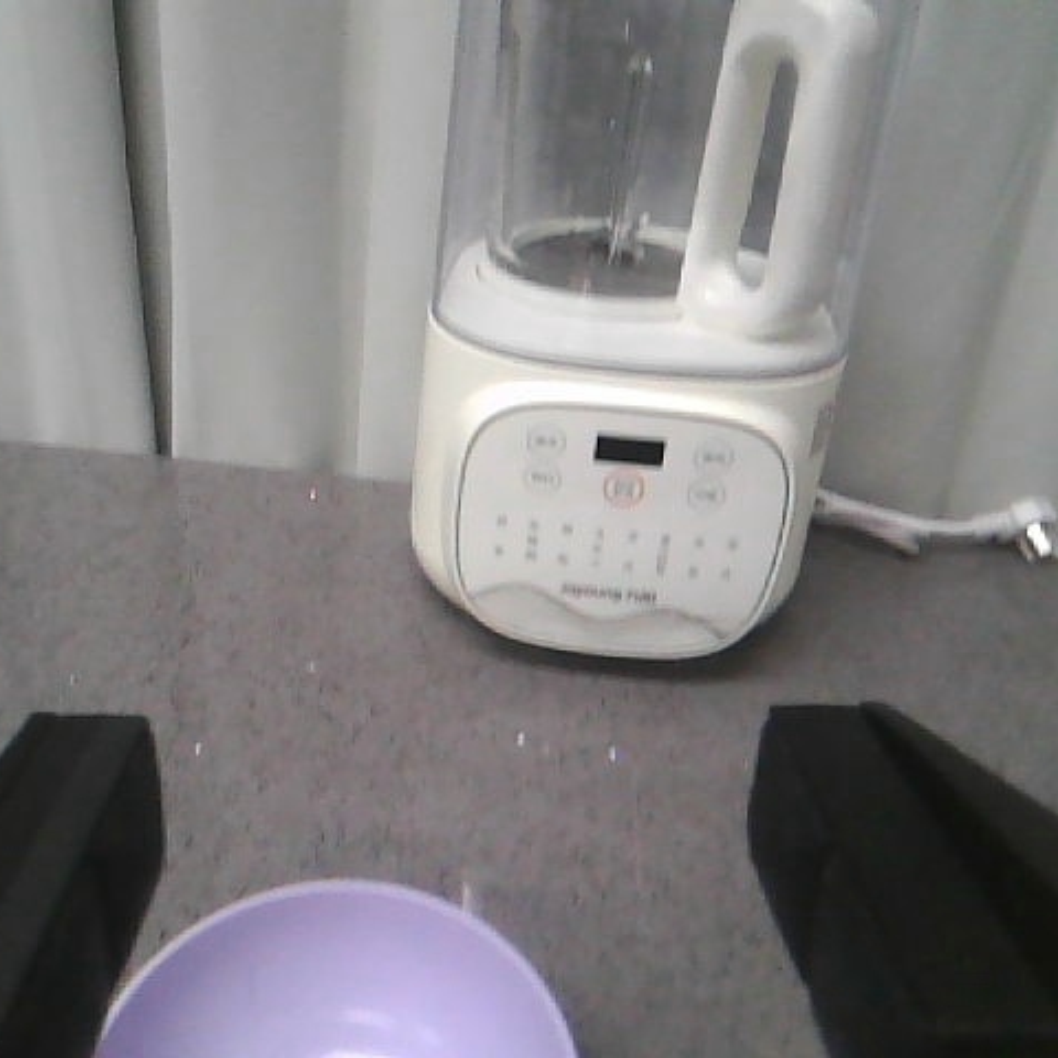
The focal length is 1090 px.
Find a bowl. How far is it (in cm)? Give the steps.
Pixel: (316, 968)
Endpoints: (144, 968), (532, 968)
Size in pixels = 532 - 144 = 388 px
Actual size ~ 11.4 cm
Depth = focal length * actual size / size in pixels = 1090 * 11.4 / 388 = 32.0 cm
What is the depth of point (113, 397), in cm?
71.2
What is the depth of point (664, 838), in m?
0.458
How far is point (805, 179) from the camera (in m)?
0.452
